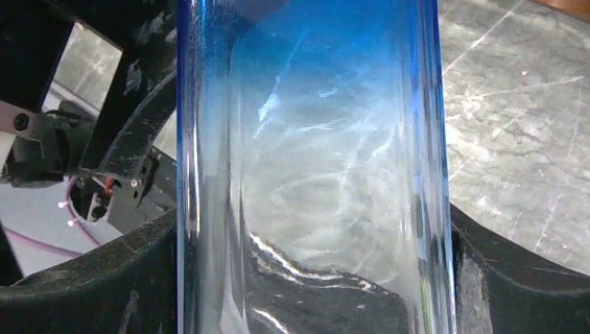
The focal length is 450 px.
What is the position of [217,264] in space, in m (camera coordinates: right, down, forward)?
(-0.016, 0.020, 0.097)

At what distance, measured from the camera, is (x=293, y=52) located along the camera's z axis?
0.10 metres

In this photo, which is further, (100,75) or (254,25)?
(100,75)

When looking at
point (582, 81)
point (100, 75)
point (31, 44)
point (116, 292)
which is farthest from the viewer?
point (100, 75)

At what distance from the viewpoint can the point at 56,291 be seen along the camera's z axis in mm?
70

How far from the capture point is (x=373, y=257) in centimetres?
9.4

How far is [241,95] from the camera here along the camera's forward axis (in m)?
0.10

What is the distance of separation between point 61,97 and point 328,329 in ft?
2.31

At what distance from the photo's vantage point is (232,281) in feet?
0.32

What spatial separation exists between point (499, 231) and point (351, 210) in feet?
1.13

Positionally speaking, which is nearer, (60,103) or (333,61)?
(333,61)

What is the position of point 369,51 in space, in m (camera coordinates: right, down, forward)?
(0.016, -0.025, 0.096)

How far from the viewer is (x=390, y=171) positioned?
94 mm

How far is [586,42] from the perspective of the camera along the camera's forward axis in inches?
13.63

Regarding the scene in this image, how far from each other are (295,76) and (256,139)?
16 millimetres

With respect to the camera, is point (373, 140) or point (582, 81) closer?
point (373, 140)

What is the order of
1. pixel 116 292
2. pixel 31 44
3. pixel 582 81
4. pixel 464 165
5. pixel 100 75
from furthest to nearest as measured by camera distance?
pixel 100 75 > pixel 464 165 > pixel 582 81 > pixel 31 44 > pixel 116 292

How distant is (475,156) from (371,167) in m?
0.34

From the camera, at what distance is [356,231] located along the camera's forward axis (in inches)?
3.72

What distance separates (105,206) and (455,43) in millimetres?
498

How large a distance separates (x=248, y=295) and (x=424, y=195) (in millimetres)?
42

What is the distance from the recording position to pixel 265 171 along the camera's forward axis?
0.10 meters

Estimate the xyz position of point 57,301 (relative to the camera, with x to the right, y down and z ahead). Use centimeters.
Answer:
(-3.1, 1.8, 6.5)
